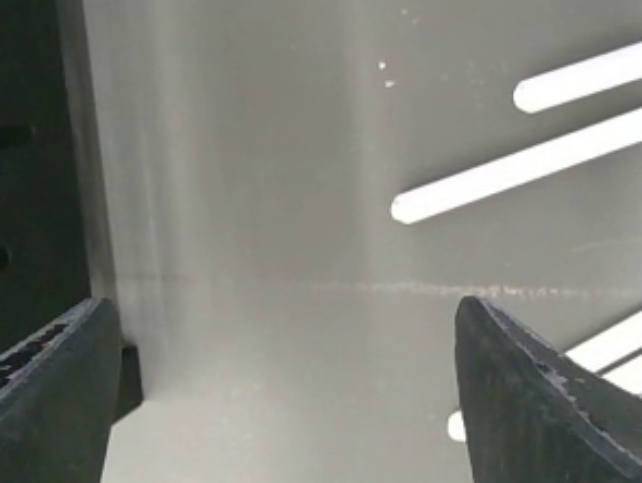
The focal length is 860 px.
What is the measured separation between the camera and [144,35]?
25.1 cm

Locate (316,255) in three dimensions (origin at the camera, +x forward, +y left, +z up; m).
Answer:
(0.245, 0.001, -0.004)

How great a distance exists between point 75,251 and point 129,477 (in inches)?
3.53

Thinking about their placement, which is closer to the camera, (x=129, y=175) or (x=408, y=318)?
(x=408, y=318)

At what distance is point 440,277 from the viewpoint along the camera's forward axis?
231 millimetres

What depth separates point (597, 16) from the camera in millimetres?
200

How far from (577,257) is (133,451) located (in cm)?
16.3

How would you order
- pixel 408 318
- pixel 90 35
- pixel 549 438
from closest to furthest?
pixel 549 438, pixel 408 318, pixel 90 35

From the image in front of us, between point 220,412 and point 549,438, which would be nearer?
point 549,438

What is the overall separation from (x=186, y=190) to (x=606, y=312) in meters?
0.12

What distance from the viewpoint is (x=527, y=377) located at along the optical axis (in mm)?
106

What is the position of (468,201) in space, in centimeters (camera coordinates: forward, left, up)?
(22.3, -3.8, 1.1)

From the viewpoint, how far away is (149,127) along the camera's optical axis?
0.847 ft

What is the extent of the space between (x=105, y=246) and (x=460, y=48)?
0.13 m

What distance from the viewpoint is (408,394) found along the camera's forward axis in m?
0.24

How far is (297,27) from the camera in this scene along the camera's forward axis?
0.759ft

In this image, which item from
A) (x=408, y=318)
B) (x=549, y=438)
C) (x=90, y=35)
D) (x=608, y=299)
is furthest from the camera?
(x=90, y=35)

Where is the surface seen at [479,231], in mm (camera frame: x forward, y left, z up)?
(224, -41, 3)

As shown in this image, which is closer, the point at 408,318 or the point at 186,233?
the point at 408,318

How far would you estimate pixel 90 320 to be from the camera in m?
0.13

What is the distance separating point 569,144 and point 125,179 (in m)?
0.14

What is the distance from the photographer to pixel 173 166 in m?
0.26

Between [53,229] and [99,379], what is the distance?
12.0 cm
